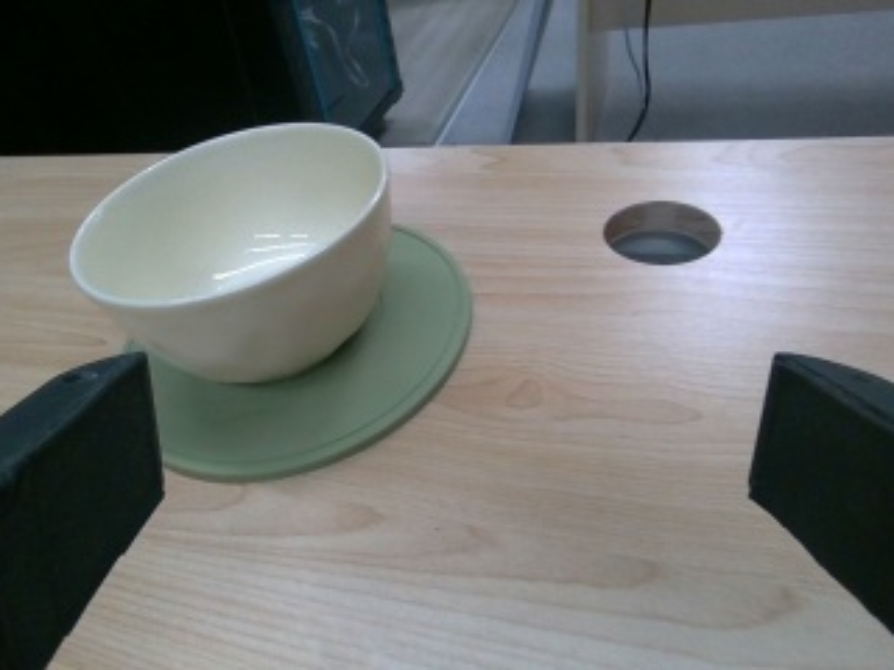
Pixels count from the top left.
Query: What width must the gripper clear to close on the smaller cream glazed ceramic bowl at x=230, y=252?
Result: 11.4 cm
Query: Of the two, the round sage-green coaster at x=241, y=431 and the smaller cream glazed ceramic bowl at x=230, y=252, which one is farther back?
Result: The smaller cream glazed ceramic bowl
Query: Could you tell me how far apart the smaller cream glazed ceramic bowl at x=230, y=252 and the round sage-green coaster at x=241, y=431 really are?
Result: 9.6 cm
